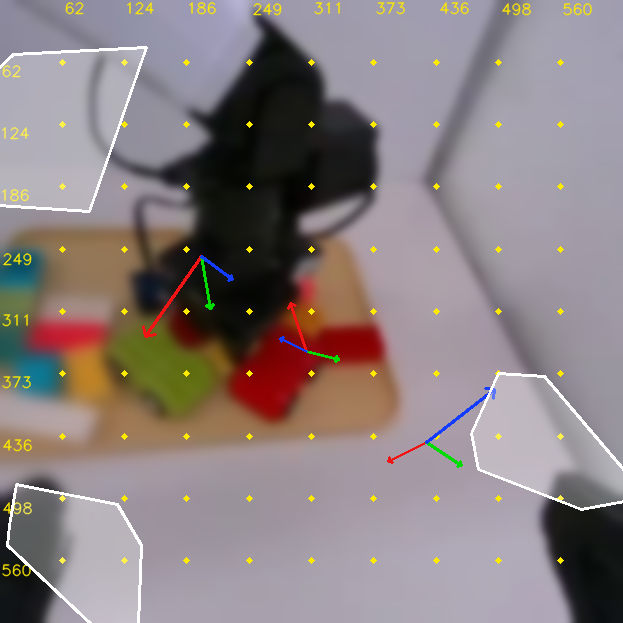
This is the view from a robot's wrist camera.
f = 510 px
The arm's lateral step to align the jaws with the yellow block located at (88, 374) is 188 millimetres to the left.
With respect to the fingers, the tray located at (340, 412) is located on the right.
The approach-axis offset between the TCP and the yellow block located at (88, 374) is 302 millimetres.
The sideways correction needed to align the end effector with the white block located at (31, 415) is 225 millimetres to the left.
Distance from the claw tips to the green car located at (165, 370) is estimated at 377 millimetres.
